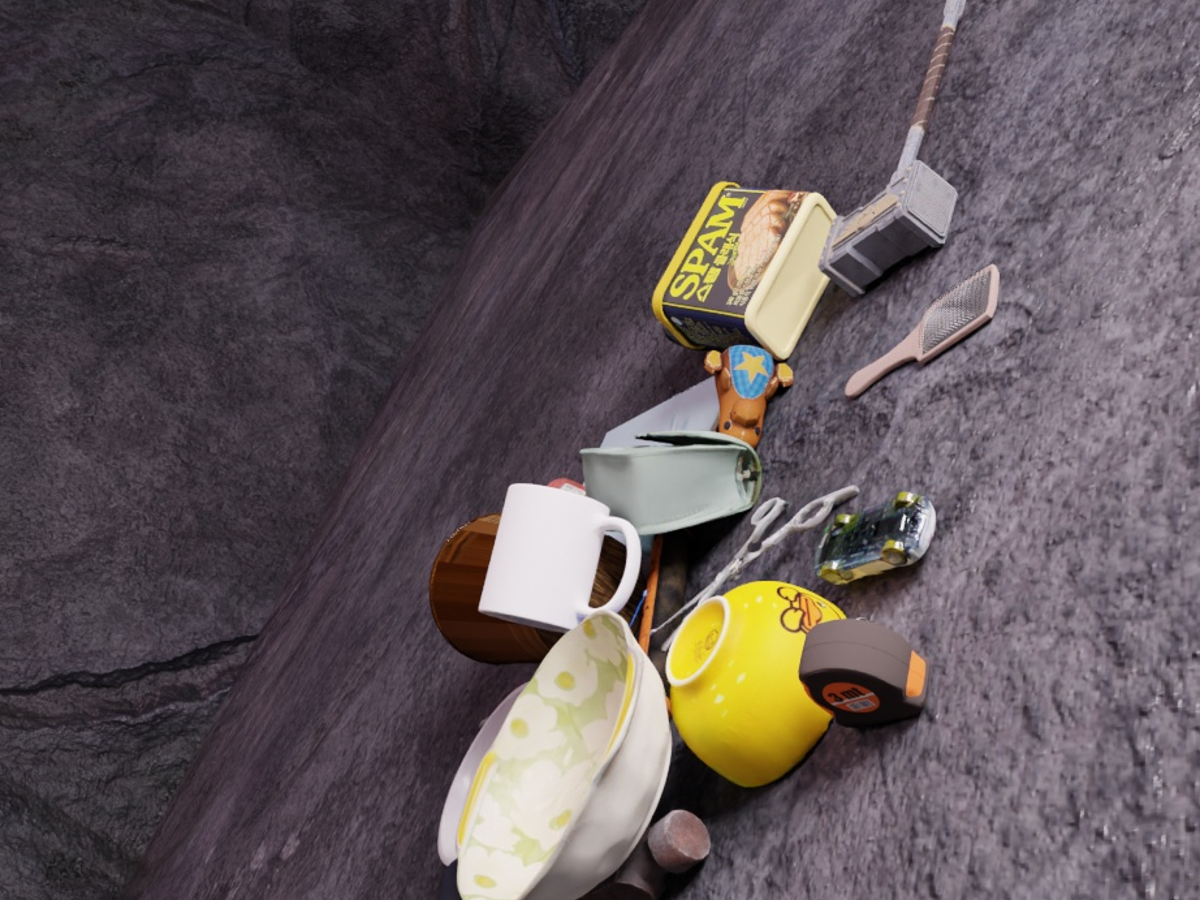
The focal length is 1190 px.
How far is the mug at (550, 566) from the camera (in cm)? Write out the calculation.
Opposite edges: (494, 543), (638, 579)
Real size across the line of sight ≈ 10.3 cm
Size in the image = √((638 − 494)² + (579 − 543)²) = 148 px
Distance from the camera = focal length × real size / size in the image = 1190 × 10.3 / 148 = 82.8 cm
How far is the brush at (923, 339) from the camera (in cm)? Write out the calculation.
Opposite edges: (844, 389), (999, 286)
Real size across the line of sight ≈ 12.2 cm
Size in the image = √((999 − 844)² + (389 − 286)²) = 186 px
Distance from the camera = focal length × real size / size in the image = 1190 × 12.2 / 186 = 78.1 cm
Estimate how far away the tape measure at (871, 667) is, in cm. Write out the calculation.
Opposite edges: (798, 673), (927, 673)
Real size across the line of sight ≈ 6.4 cm
Size in the image = 927 − 798 = 129 px
Distance from the camera = focal length × real size / size in the image = 1190 × 6.4 / 129 = 59.0 cm
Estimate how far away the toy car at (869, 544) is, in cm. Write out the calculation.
Opposite edges: (815, 560), (936, 517)
Real size across the line of sight ≈ 7.2 cm
Size in the image = √((936 − 815)² + (560 − 517)²) = 128 px
Distance from the camera = focal length × real size / size in the image = 1190 × 7.2 / 128 = 66.9 cm
